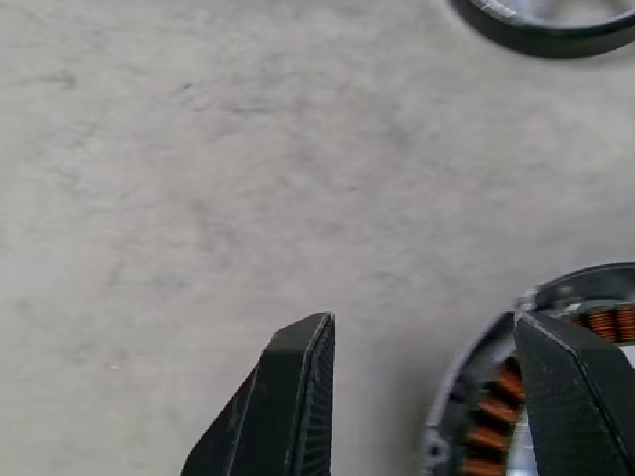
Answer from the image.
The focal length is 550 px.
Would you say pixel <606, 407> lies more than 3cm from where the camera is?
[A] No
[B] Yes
B
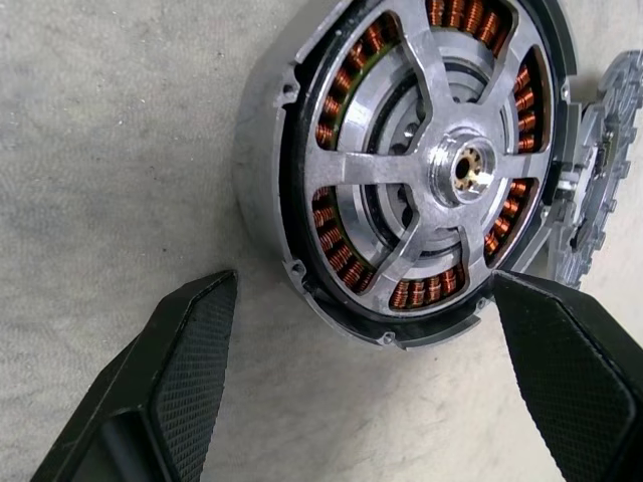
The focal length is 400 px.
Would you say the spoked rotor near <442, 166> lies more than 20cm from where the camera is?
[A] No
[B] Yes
A
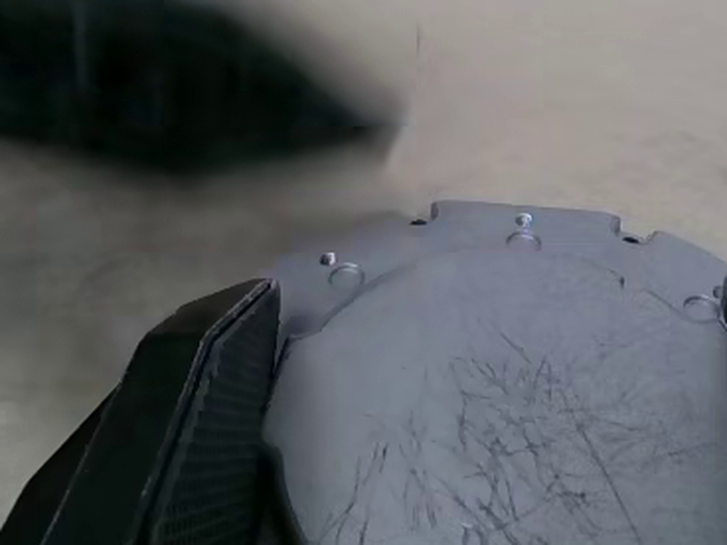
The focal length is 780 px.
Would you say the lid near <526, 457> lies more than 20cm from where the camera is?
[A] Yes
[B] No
B
